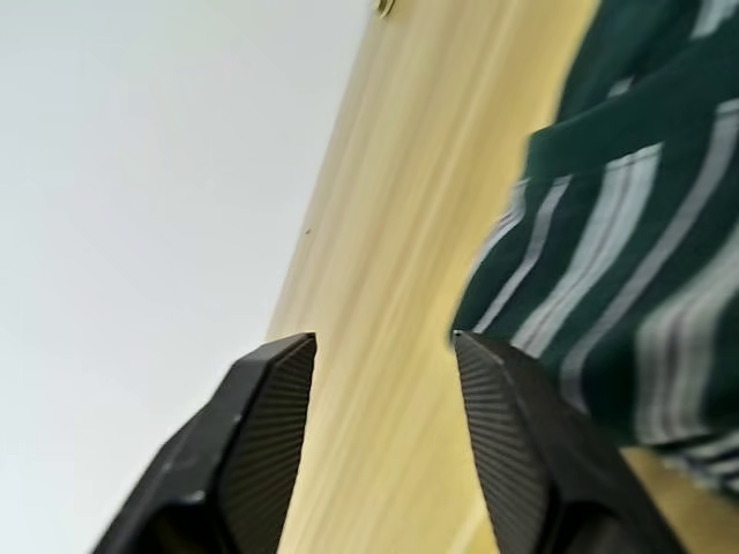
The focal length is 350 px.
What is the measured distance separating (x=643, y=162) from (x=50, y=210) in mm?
640

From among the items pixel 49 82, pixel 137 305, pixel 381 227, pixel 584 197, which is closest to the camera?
pixel 584 197

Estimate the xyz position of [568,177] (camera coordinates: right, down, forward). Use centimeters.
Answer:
(7.8, -5.0, 14.2)

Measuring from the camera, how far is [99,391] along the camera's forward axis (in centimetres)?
56.8

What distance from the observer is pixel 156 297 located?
0.551 m

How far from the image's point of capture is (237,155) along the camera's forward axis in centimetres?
52.1

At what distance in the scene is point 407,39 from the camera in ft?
1.236

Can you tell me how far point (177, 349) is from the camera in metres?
0.590

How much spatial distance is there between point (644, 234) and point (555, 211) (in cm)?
3.7

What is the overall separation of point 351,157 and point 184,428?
1.439 feet

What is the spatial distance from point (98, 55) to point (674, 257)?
2.039ft

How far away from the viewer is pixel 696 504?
0.088m

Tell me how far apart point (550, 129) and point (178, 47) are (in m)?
0.518

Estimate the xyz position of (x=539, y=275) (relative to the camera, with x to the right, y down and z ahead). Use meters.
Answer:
(0.066, -0.010, 0.141)

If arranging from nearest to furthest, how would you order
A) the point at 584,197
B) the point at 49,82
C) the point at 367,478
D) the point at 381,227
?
the point at 584,197 → the point at 367,478 → the point at 381,227 → the point at 49,82

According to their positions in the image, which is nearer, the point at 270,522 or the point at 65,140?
the point at 270,522

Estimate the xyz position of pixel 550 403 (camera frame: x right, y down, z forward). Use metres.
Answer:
(0.031, 0.018, 0.062)

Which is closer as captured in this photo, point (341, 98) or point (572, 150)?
point (572, 150)

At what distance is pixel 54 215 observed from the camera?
47.1cm

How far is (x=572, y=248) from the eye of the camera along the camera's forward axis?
133mm

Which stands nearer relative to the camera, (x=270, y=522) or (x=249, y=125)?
(x=270, y=522)

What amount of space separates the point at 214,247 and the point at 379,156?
0.329 meters

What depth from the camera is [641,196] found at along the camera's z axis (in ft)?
0.381
